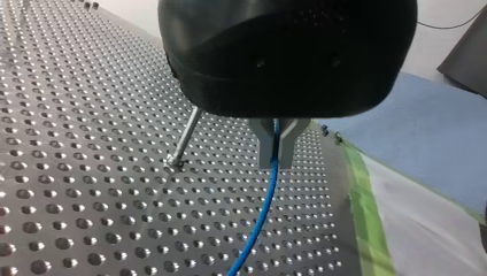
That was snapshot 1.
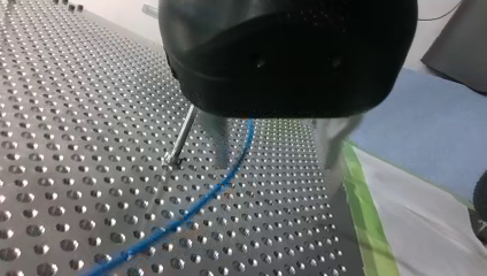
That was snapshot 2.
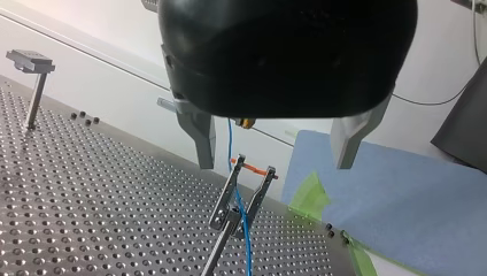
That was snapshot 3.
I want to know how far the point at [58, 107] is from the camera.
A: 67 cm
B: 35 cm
A

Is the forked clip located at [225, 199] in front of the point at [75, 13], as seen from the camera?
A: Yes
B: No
A

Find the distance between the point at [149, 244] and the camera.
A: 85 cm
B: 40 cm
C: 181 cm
B

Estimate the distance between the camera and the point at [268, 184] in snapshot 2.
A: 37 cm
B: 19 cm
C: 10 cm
A

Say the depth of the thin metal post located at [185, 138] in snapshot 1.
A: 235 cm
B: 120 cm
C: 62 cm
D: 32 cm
D

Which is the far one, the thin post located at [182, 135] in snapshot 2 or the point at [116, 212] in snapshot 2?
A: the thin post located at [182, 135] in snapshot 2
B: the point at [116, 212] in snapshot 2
A

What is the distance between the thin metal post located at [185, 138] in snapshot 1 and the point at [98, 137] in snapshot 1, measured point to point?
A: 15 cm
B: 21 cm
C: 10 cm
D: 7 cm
D

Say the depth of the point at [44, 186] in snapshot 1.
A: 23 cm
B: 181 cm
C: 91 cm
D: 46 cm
A

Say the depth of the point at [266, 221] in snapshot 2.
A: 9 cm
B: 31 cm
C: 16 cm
B

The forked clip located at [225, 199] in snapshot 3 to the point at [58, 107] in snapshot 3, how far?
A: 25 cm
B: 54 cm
B

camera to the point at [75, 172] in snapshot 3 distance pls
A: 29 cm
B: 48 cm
B

